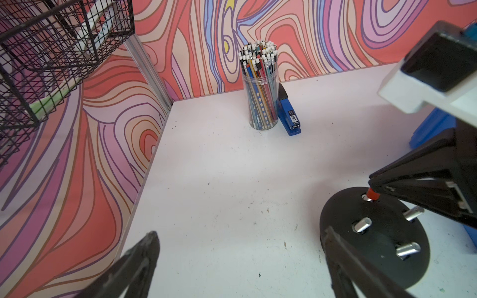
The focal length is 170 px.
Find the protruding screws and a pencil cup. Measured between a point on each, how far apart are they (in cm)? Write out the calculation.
Protruding screws: at (363, 225), depth ~ 19.6 cm
Pencil cup: at (260, 85), depth ~ 36.8 cm
Gap in the image plane ~ 23.4 cm
Depth gap = 36.8 - 19.6 = 17.2 cm
Total distance = sqrt(gap in the image plane**2 + depth gap**2) = sqrt(23.4**2 + 17.2**2) = 29.0 cm
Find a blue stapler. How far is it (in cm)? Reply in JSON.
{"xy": [288, 113], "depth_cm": 43.1}
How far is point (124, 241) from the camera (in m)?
0.358
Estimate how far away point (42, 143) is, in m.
0.271
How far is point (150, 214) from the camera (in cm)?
37.5
